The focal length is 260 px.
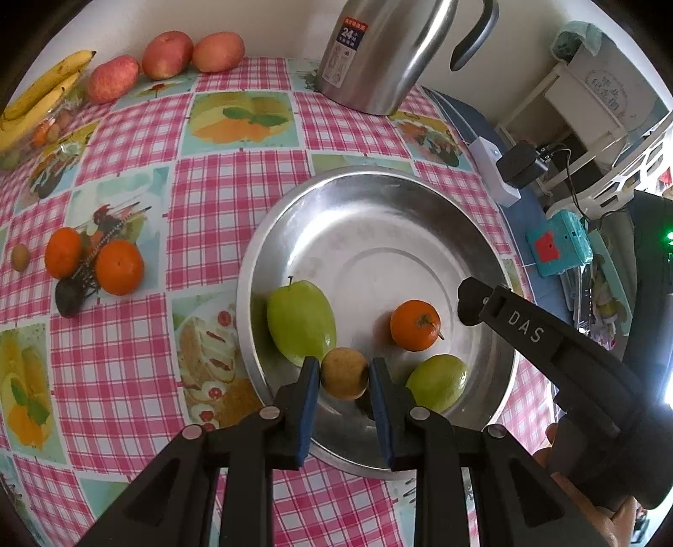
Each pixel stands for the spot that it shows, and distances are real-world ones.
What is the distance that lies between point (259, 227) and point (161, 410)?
13.4 centimetres

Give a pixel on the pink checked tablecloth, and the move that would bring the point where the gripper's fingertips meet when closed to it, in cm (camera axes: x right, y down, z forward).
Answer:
(126, 358), offset (-14.2, 0.6, -0.7)

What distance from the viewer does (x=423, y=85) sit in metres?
0.361

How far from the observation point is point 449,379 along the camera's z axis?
0.508 ft

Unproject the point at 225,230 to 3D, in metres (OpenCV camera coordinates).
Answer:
(-0.085, -0.048, 0.170)

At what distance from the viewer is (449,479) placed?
50 millimetres

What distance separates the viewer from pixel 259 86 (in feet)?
0.743

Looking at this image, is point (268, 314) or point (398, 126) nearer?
point (268, 314)

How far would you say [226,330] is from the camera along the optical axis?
0.504 feet

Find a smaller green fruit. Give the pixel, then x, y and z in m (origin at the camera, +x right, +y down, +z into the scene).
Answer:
[438,382], at (0.063, 0.056, 0.154)

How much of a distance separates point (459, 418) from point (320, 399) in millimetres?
116

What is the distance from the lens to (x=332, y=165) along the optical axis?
0.218m

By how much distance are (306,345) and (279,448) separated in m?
0.073

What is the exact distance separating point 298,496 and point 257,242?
0.168 metres

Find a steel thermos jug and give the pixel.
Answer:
[379,55]

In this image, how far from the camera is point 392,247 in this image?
0.696 feet

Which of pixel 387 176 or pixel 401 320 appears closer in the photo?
pixel 401 320

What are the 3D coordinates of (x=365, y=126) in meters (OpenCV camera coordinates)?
(0.028, -0.196, 0.252)

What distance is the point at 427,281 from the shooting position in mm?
215

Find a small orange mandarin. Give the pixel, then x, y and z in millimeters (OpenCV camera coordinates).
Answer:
[415,325], at (49, 19, 165)
